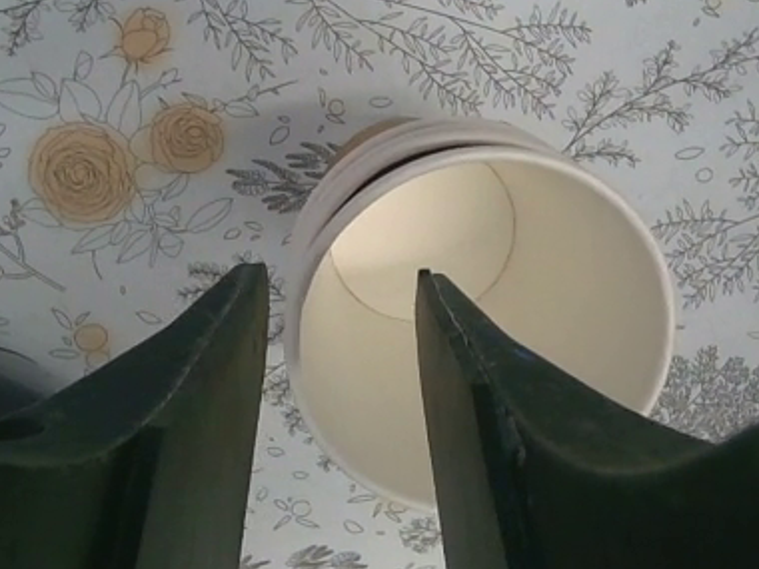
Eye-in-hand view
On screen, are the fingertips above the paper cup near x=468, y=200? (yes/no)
no
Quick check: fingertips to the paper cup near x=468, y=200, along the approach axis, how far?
about 2.7 inches
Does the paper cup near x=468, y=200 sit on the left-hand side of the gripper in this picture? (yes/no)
no
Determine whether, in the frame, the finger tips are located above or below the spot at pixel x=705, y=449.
above
